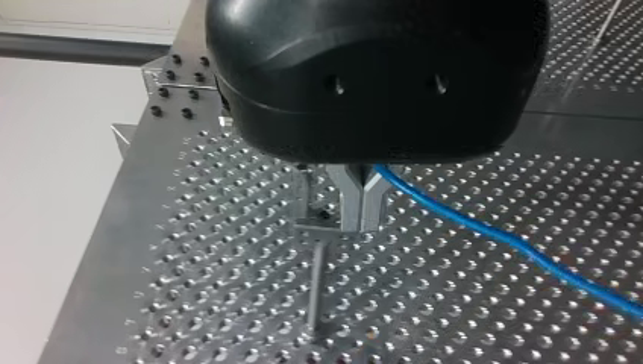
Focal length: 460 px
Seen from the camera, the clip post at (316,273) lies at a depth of 0.258 m.
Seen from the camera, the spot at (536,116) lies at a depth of 0.490 m.
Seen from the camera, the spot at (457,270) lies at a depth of 0.355 m.
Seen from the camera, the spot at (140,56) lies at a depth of 0.571 m.
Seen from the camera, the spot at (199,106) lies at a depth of 0.460 m.
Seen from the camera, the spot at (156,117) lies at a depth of 0.446 m.
